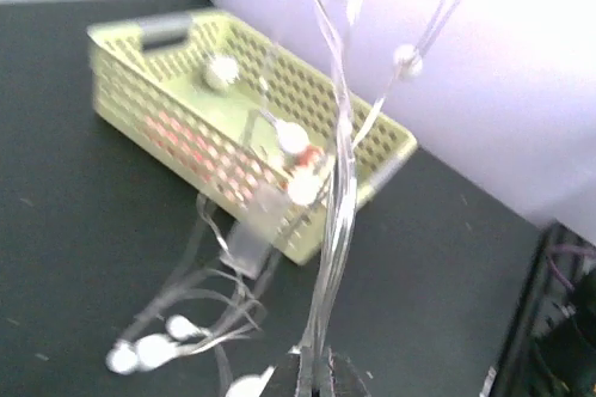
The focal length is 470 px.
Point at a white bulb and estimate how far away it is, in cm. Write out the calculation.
Position in the image: (122, 361)
Opposite edges: (113, 348), (131, 372)
Span in pixels = sqrt((131 - 113)^2 + (372 - 348)^2) = 30 px
Actual span ≈ 2.1 cm
Depth = focal length * actual span / span in pixels = 470 * 2.1 / 30 = 32.9 cm
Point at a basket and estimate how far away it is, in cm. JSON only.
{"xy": [151, 93], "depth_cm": 42.1}
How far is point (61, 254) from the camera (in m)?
0.350
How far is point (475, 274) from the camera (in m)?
0.532
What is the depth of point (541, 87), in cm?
64.7
